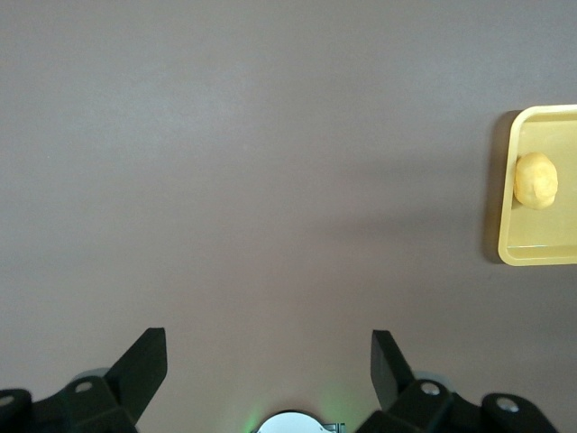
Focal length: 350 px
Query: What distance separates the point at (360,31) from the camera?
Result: 53.4 cm
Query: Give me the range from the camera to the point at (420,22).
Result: 53.0 cm
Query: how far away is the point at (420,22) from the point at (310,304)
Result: 49.5 cm
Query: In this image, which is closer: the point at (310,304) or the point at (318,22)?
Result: the point at (318,22)
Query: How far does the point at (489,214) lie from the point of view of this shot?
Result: 59.3 cm
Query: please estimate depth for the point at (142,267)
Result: 62.3 cm
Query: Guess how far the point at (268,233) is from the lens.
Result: 60.6 cm
